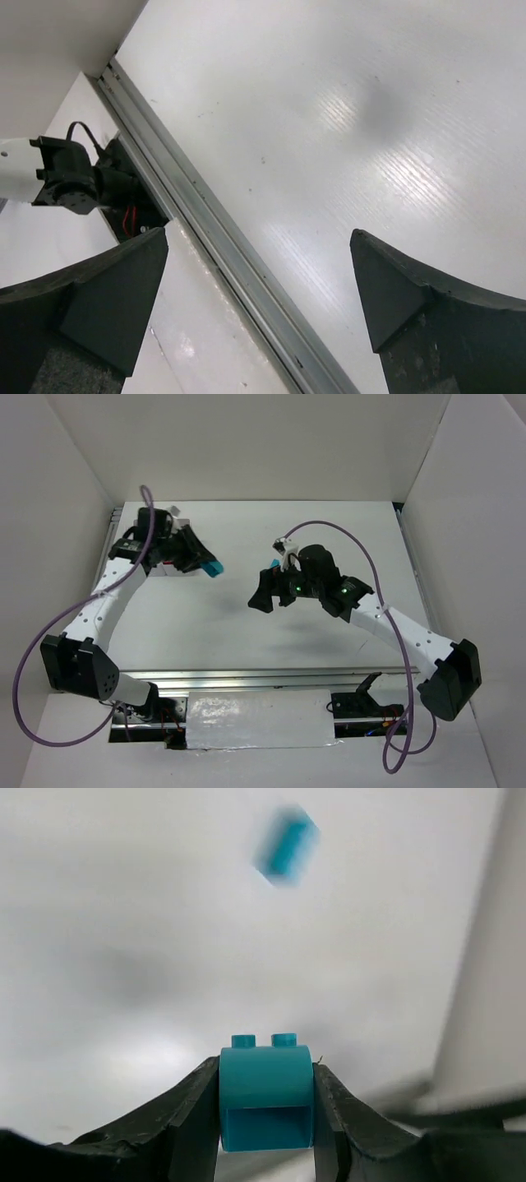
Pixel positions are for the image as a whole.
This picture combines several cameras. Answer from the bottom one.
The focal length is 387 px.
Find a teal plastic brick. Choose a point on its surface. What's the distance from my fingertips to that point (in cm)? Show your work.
Where the fingertips would meet: at (266, 1070), depth ≈ 14.9 cm
Teal plastic brick: at (266, 1082), depth ≈ 12.9 cm
Ahead = object depth - fingertip depth = 12.9 - 14.9 = -2.0 cm
Right of the fingertips ≈ 0.1 cm
Down from the fingertips ≈ 0.2 cm
Total distance = sqrt(ahead^2 + right^2 + down^2) = sqrt((-2.0)^2 + 0.1^2 + 0.2^2) = 2.0 cm
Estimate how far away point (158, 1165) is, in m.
0.071
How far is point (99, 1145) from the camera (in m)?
0.067
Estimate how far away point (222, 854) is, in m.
0.352
